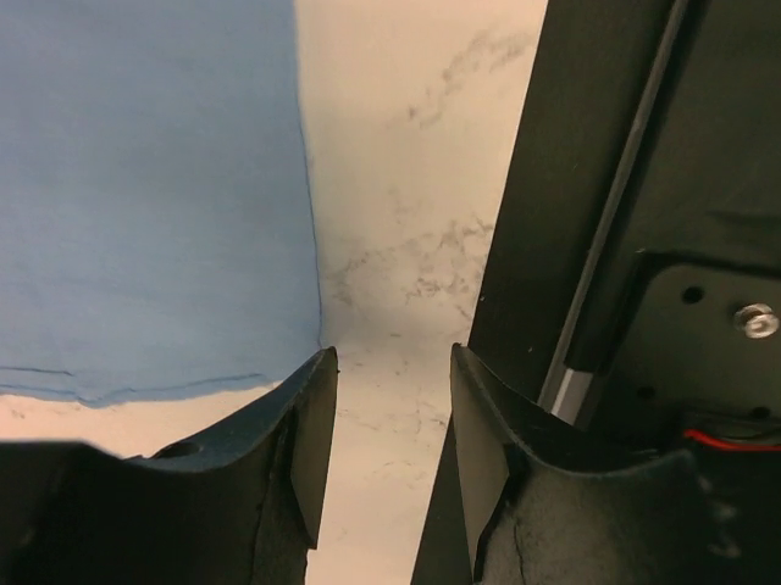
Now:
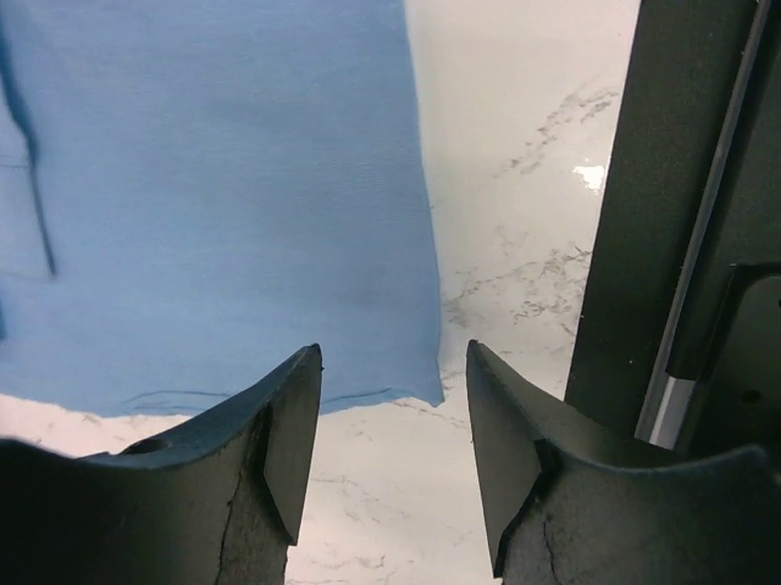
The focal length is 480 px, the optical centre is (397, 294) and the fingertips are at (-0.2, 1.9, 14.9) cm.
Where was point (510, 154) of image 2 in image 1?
[408, 101]
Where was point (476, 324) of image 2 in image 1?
[363, 302]
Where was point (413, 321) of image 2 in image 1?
[291, 295]
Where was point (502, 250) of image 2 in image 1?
[394, 217]
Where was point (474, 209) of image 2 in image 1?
[363, 165]
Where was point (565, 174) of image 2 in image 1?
[469, 132]
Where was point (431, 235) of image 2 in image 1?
[312, 194]
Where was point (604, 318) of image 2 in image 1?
[505, 302]
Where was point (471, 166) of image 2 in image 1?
[361, 112]
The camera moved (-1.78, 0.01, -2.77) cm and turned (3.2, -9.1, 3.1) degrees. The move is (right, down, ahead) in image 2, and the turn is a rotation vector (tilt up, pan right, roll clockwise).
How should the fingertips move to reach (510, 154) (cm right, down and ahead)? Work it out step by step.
Same point in image 1: (408, 101)
Lens distortion: small
Corrected for the turn = (408, 101) rotated by (-3.2, 9.1, -3.1) degrees = (474, 127)
Shift in x = 474 - 510 = -36 px
Pixels from centre = 474 - 397 = 77 px
Depth = (focal length * move right - pixels from centre * move ahead) / shift = (480 * (-1.78) - 77 * (-2.77)) / (-36) = (-854.4 - (-213.29)) / (-36) = -641.11 / (-36) = 17.8 cm
Right of the camera = (x - centre x) * depth / focal length = (510 - 397) * 17.8 / 480 = 4.2 cm
Down from the camera = (y - centre y) * depth / focal length = (154 - 294) * 17.8 / 480 = -5.2 cm
Offset = (right, down, depth) - fingertips = (4.2, -5.2, 17.8) - (-0.2, 1.9, 14.9) = (4.4, -7.1, 2.9) cm
Between the fingers? no
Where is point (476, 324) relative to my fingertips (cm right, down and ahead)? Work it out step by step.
Same point in image 1: (363, 302)
Lens distortion: small
Corrected for the turn = (363, 302) rotated by (-3.2, 9.1, -3.1) degrees = (441, 329)
Shift in x = 441 - 476 = -35 px
Pixels from centre = 441 - 397 = 44 px
Depth = (focal length * move right - pixels from centre * move ahead) / shift = (480 * (-1.78) - 44 * (-2.77)) / (-35) = (-854.4 - (-121.88)) / (-35) = -732.52 / (-35) = 20.9 cm
Right of the camera = (x - centre x) * depth / focal length = (476 - 397) * 20.9 / 480 = 3.4 cm
Down from the camera = (y - centre y) * depth / focal length = (324 - 294) * 20.9 / 480 = 1.3 cm
Offset = (right, down, depth) - fingertips = (3.4, 1.3, 20.9) - (-0.2, 1.9, 14.9) = (3.6, -0.6, 6.0) cm
Between the fingers? no
